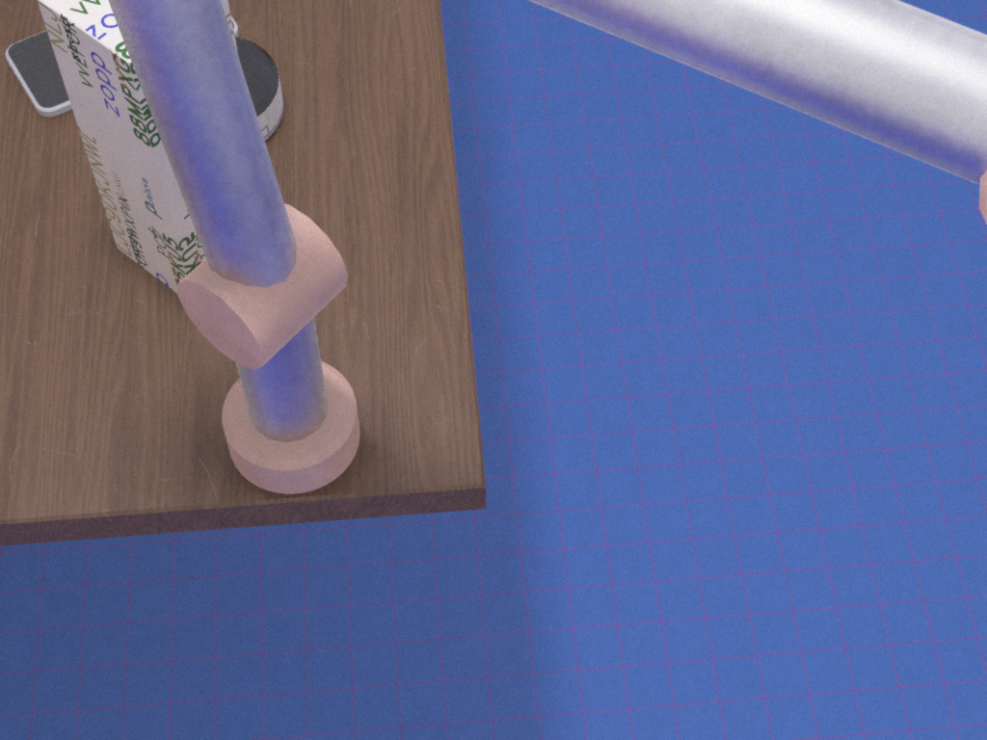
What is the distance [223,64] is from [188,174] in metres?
0.062

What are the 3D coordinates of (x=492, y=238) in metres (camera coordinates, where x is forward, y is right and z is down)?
(1.868, -0.002, -0.151)

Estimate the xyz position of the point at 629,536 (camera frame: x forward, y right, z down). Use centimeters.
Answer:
(165.9, 13.9, 16.9)

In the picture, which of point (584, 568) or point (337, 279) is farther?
point (584, 568)

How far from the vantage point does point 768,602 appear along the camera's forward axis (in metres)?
1.618

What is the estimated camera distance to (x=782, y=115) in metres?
1.969

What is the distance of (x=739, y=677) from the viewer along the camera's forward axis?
1575 mm

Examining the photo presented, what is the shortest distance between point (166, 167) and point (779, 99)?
0.454m

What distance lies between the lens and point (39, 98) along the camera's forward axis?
109.1 cm

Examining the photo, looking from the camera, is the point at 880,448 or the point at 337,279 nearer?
the point at 337,279

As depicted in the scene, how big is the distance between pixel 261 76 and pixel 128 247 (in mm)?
147

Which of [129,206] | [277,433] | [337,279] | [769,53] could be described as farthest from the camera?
[129,206]

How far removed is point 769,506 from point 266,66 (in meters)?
0.820

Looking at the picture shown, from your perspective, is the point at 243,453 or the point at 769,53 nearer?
the point at 769,53

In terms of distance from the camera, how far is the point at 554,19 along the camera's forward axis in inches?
80.98

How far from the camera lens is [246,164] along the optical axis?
0.738 metres

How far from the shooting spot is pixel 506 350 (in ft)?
5.851

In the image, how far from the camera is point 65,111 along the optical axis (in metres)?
1.093

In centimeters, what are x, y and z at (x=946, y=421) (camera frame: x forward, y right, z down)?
(173.2, 48.1, 5.5)

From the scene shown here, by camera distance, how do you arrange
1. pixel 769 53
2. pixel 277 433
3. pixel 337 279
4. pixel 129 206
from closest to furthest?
pixel 769 53, pixel 337 279, pixel 277 433, pixel 129 206

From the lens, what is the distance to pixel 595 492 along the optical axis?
1.686m

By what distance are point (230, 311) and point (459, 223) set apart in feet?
0.927

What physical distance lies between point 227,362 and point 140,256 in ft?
0.305
